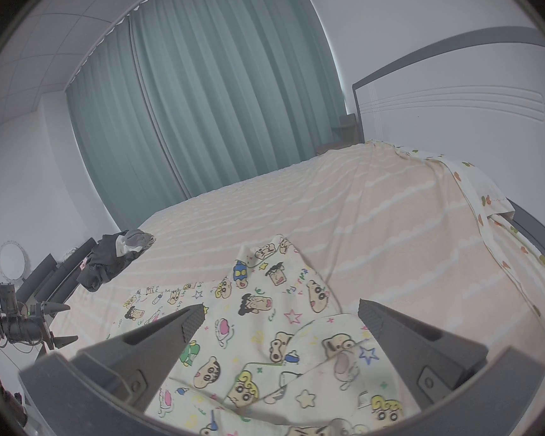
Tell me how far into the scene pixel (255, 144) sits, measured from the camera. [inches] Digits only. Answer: 55.3
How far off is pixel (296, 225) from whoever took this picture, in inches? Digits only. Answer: 17.2
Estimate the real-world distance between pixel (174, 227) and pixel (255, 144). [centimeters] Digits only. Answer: 99.3
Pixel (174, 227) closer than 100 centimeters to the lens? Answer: yes
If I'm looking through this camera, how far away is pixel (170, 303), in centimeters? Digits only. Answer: 32.4
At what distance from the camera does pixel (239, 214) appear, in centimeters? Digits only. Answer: 66.8
